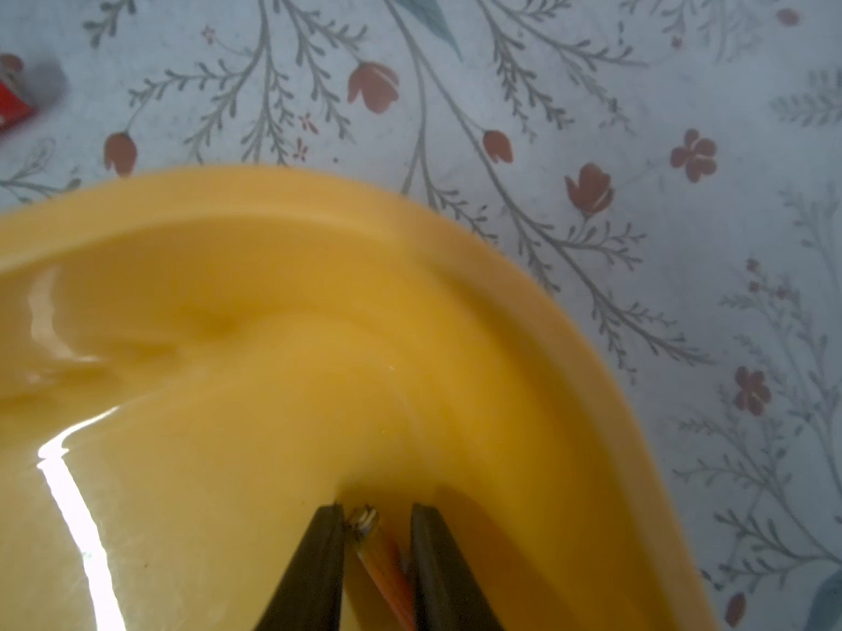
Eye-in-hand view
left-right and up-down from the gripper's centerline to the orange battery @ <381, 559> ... 0.1 cm right, then 1.1 cm down
